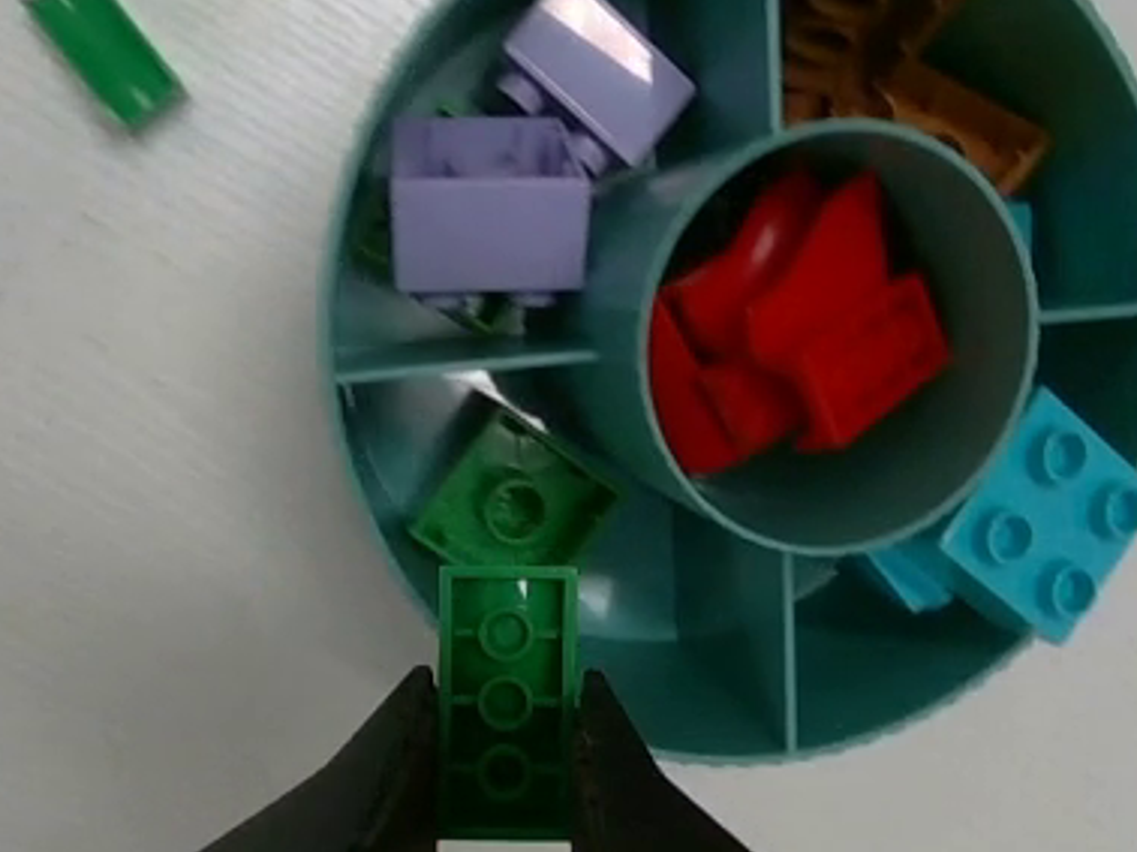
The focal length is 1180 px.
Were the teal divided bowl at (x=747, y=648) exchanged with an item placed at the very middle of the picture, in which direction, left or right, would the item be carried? right
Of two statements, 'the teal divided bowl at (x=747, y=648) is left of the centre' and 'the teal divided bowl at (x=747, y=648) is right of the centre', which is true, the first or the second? the second
